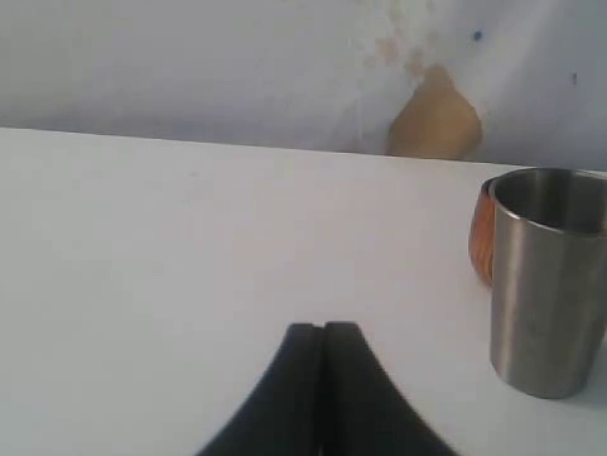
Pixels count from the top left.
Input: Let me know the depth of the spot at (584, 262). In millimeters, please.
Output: It's 315 millimeters away.
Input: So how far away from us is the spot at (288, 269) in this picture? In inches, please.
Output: 19.4 inches from the camera.
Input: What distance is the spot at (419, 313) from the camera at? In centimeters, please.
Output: Roughly 44.7 centimeters.
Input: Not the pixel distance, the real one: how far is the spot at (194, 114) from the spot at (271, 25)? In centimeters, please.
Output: approx 14.7 centimeters
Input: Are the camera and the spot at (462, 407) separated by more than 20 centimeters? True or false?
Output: true
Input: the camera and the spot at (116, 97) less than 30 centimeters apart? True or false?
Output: false
